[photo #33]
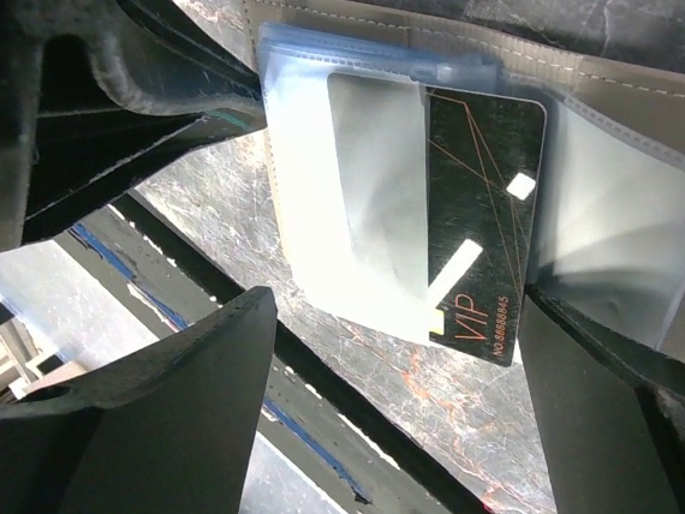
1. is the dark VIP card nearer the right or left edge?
right
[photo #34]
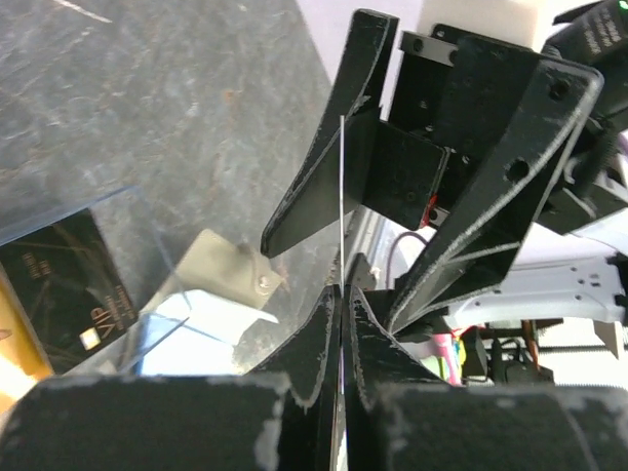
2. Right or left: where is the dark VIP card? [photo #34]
left
